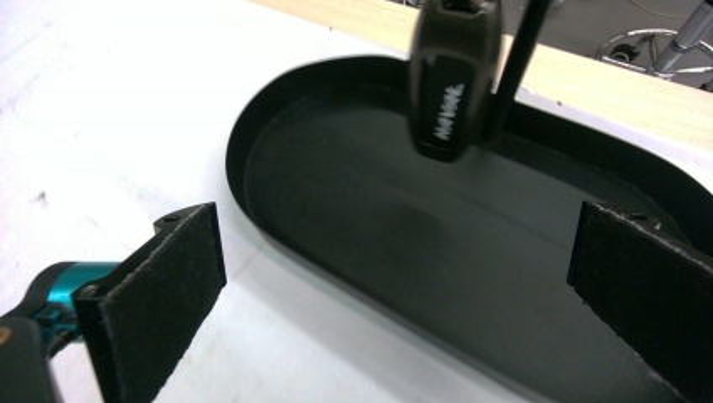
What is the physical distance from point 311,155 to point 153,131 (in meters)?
0.13

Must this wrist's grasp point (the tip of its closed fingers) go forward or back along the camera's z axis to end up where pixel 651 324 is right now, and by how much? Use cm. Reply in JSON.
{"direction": "back", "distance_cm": 3.7}

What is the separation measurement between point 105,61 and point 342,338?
0.33 metres

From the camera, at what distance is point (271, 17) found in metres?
0.34

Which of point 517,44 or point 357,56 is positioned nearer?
point 517,44

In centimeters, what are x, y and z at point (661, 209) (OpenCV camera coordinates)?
(18.6, 0.5, 22.1)

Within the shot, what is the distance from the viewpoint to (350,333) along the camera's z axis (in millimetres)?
202

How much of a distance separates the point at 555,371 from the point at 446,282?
6.8 cm

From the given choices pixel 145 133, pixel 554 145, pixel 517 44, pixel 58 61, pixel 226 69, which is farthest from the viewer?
pixel 58 61

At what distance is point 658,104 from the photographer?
11.17 inches

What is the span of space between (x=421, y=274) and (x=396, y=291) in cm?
1.8

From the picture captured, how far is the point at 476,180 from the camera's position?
0.791 feet

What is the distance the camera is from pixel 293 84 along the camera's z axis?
267mm

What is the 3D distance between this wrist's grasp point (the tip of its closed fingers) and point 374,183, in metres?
0.13

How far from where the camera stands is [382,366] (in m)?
0.19

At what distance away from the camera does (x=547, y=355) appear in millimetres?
188

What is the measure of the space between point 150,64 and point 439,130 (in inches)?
10.96

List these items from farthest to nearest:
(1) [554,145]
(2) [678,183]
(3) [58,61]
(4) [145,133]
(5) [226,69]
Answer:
(3) [58,61], (5) [226,69], (4) [145,133], (1) [554,145], (2) [678,183]

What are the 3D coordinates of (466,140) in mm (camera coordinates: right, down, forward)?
(56, -31, 185)

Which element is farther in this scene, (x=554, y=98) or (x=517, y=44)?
(x=554, y=98)

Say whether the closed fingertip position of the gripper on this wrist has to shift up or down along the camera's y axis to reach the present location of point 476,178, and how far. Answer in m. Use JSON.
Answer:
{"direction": "up", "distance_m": 0.021}

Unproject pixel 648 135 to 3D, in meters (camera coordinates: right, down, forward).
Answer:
(0.207, -0.047, 0.256)

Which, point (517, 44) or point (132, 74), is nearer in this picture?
point (517, 44)

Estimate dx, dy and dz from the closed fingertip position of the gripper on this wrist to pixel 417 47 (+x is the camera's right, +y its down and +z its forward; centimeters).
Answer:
(1.7, -7.1, 4.0)

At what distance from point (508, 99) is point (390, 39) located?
0.551 ft

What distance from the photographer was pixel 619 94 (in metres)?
0.29

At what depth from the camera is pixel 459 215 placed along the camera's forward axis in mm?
230
